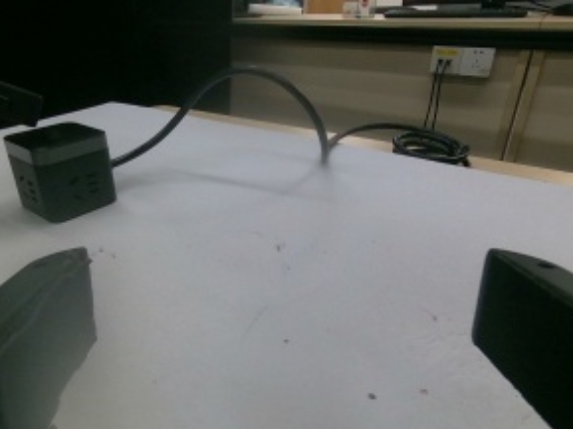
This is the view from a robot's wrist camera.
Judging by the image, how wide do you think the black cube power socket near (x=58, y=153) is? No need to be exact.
Approx. 7 centimeters.
